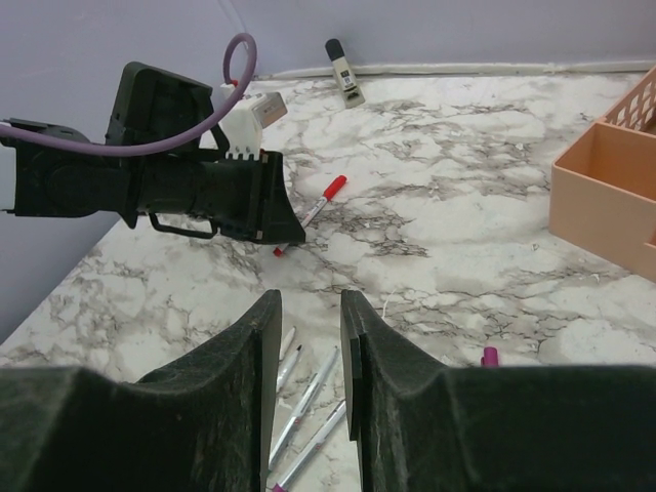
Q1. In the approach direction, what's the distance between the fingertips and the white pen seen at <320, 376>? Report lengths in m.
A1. I'd say 0.068 m.

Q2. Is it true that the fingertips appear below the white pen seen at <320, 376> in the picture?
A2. No.

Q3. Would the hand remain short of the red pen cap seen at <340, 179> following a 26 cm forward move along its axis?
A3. yes

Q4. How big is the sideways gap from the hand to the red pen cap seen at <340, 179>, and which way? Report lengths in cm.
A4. 2.7 cm right or so.

